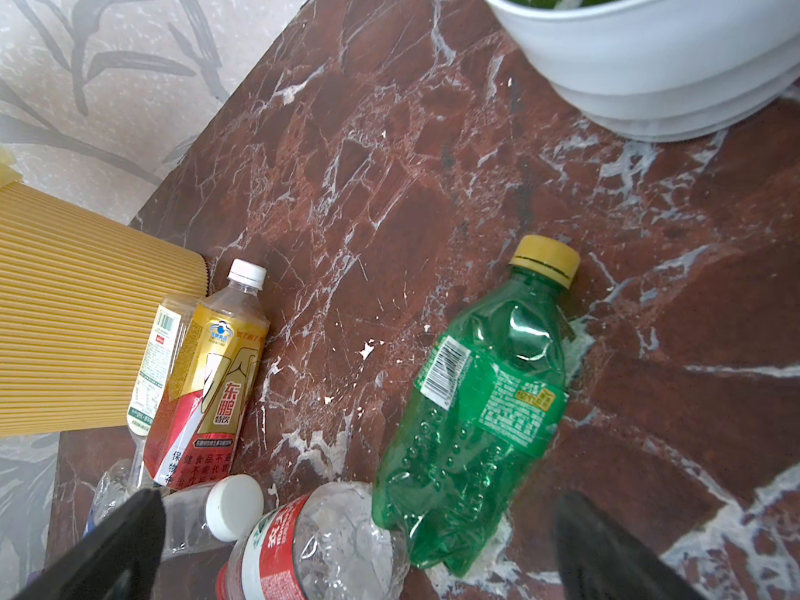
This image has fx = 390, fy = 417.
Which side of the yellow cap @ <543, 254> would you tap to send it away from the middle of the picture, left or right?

Left

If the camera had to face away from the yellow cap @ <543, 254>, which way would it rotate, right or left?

Left

